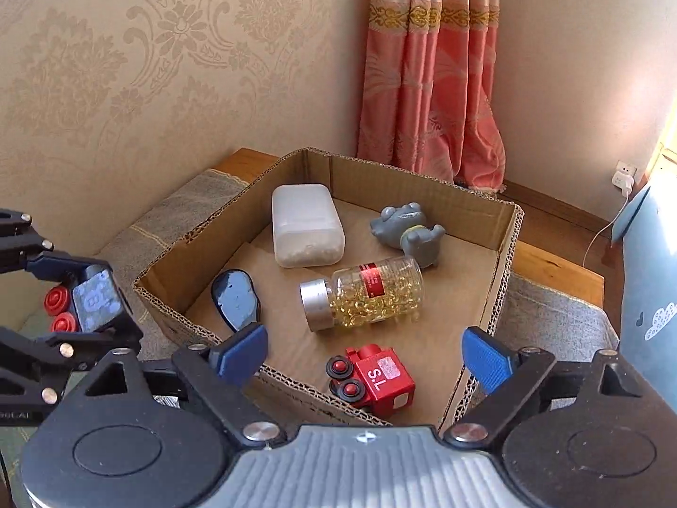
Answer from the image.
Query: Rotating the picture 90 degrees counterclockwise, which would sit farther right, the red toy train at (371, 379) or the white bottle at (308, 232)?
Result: the red toy train
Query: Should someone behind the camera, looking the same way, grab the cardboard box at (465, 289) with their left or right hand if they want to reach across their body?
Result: left
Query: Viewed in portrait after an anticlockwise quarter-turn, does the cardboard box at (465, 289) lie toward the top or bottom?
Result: top
